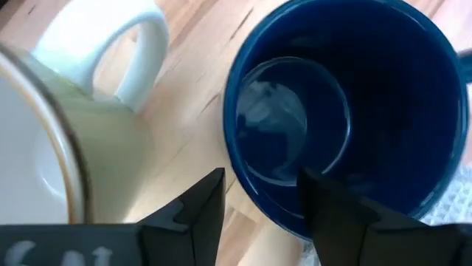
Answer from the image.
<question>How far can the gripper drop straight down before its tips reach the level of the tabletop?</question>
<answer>~2.3 in</answer>
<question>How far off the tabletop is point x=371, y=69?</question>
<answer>~1.8 in</answer>
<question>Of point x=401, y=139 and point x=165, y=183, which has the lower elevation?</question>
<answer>point x=165, y=183</answer>
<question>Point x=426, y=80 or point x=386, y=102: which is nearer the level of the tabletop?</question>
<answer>point x=386, y=102</answer>
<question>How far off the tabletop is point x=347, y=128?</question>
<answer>~0.7 in</answer>
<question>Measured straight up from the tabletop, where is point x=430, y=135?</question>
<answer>~2.6 in</answer>
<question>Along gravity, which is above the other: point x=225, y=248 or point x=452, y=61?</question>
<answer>point x=452, y=61</answer>
